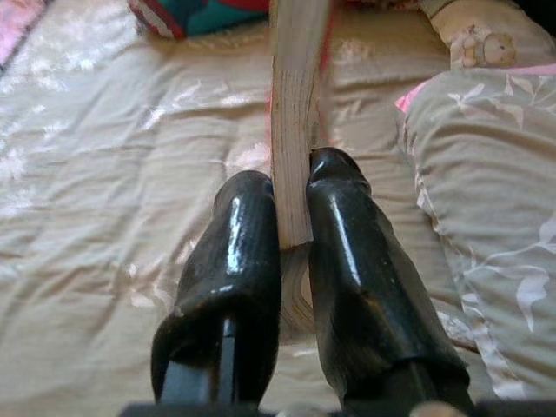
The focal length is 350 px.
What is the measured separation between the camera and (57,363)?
376mm

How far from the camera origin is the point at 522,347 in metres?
0.260

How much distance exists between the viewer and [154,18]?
744 mm

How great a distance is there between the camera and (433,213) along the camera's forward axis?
1.284 feet

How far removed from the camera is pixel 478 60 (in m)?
0.584

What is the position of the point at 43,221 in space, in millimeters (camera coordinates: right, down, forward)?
(-335, 24, 505)

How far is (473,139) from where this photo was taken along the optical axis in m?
0.381

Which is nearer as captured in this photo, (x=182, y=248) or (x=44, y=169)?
(x=182, y=248)

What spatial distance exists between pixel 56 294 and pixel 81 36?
2.298 feet

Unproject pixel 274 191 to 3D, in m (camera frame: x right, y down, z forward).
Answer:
(0.000, -0.003, 0.076)

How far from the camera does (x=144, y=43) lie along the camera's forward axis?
0.791 metres

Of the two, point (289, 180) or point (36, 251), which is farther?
point (36, 251)

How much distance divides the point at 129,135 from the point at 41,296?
0.297m

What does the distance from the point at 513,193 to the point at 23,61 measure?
38.65 inches

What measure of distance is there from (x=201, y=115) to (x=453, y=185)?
43.1cm

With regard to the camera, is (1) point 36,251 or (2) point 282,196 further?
(1) point 36,251

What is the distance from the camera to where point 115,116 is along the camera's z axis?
646 mm

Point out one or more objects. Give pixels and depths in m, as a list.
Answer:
- thin book (291, 130): 0.078 m
